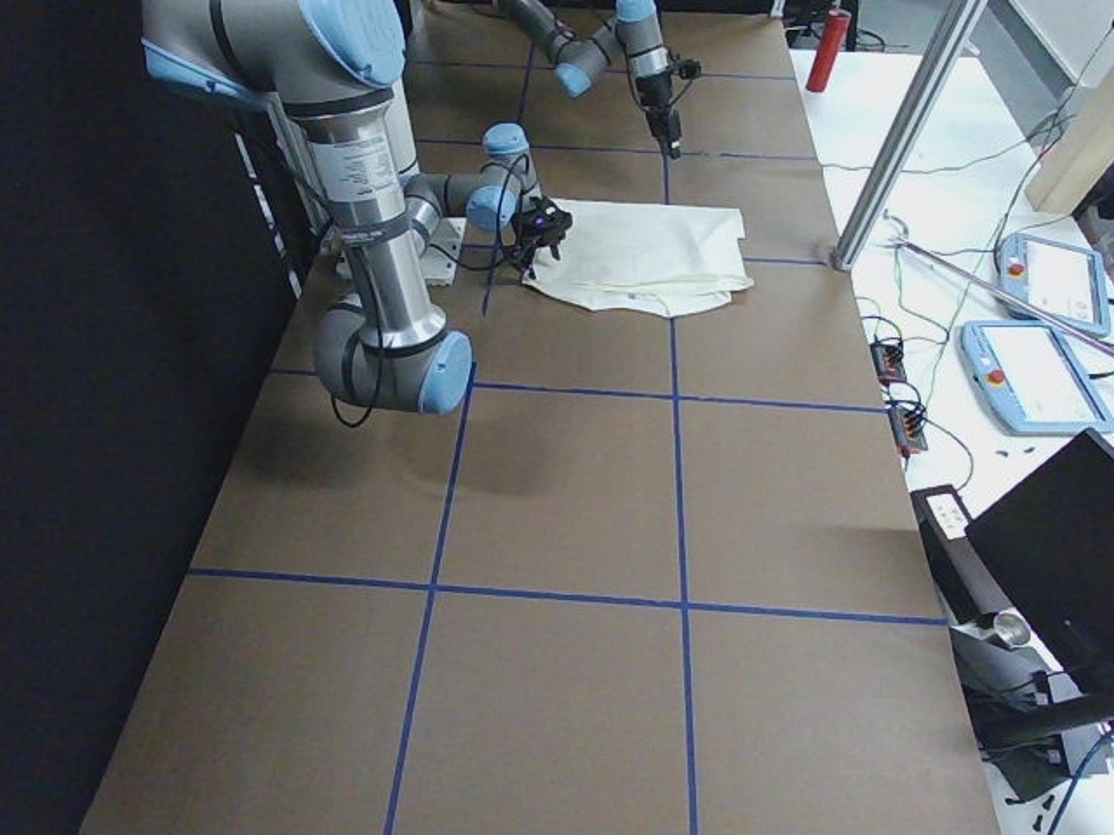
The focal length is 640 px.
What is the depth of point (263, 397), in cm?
123.8
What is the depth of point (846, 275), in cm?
142.0
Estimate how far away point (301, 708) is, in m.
0.917
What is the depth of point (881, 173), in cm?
124.5
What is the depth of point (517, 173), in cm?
107.3
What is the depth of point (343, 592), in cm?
101.3
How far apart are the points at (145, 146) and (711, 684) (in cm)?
111.6
